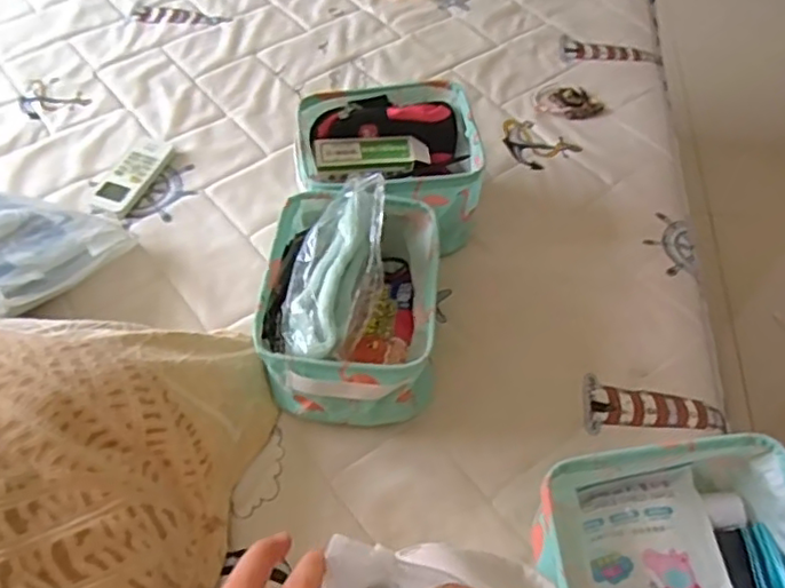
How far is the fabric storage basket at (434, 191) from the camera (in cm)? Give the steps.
Edge pixels: (295, 168), (484, 168)
Physical span across the line of sight ~ 22.7 cm
Span in the image = 484 - 295 = 189 px
Focal length ~ 690 px
Distance from the camera = focal length * physical span / span in the image = 690 * 22.7 / 189 = 82.9 cm
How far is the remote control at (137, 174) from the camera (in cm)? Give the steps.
Edge pixels: (160, 141), (100, 212)
Physical span across the line of sight ~ 12.2 cm
Span in the image = sqrt((160 - 100)**2 + (212 - 141)**2) = 93 px
Distance from the camera = focal length * physical span / span in the image = 690 * 12.2 / 93 = 90.5 cm
